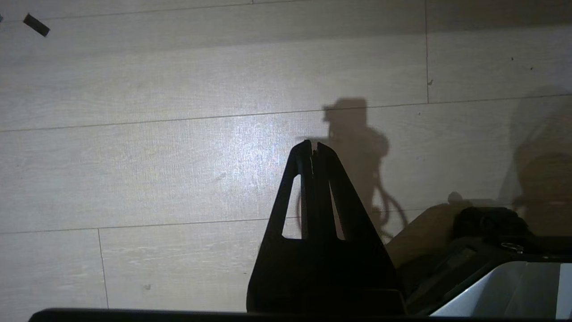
The estimated depth of the spot at (499,212) from the camera is 47.2 cm.
Looking through the camera, the small dark scrap seen at (36,24) is about 53.4 cm away.
The spot at (545,79) lies at a distance from the bare floor seen at (157,157) of about 73.7 cm.
Of the spot at (432,290) and the bare floor seen at (157,157), the more remote from the camera is the bare floor seen at (157,157).
The actual distance between the small dark scrap seen at (36,24) and the spot at (167,287) is close to 55.3 cm.
Relative to the camera, the spot at (30,225) sits at a depth of 57.4 cm.
